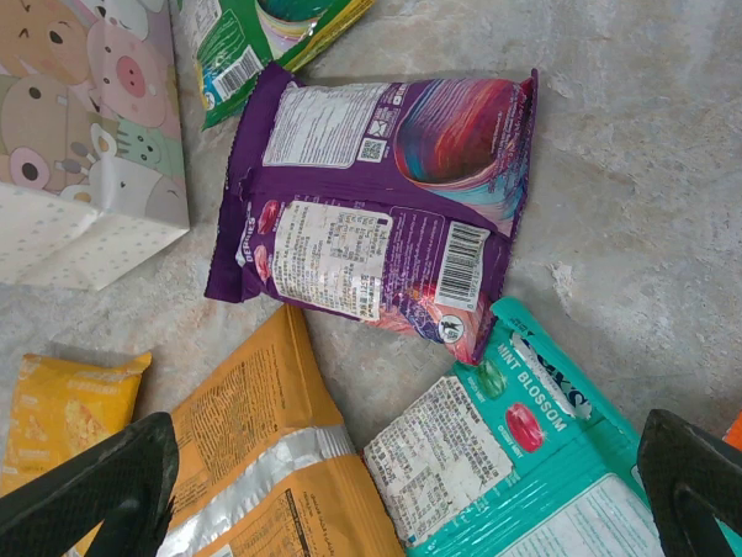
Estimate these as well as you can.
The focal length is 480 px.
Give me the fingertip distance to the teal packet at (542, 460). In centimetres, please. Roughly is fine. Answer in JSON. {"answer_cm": 10}
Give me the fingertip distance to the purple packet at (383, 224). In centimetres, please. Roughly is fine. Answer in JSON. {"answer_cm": 13}
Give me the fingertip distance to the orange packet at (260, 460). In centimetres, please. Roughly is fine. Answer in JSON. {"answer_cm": 15}
